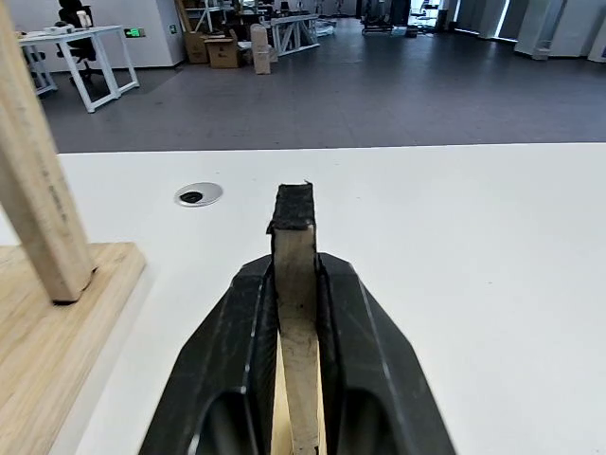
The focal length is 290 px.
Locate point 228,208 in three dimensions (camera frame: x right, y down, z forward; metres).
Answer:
(-0.073, -0.039, 0.295)

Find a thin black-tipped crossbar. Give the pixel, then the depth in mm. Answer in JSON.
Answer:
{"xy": [294, 251], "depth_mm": 78}

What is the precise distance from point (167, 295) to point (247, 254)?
6.9 centimetres

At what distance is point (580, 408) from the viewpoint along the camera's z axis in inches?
6.18

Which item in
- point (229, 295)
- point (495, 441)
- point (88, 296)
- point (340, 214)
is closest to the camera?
point (229, 295)

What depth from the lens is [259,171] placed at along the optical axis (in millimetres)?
345

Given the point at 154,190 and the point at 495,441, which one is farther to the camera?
the point at 154,190

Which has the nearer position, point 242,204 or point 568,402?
point 568,402

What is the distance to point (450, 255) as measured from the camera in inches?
9.52

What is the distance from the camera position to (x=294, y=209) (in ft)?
0.276

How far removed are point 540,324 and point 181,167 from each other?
38.0 cm

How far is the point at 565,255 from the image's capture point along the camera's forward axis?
240 mm

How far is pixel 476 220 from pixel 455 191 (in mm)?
49

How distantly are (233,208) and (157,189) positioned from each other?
9.8 cm

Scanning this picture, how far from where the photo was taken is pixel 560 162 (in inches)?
13.52

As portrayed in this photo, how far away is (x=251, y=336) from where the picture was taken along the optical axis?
0.061 meters

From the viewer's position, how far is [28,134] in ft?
0.459

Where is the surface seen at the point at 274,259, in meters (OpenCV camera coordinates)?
(-0.007, 0.004, 0.081)
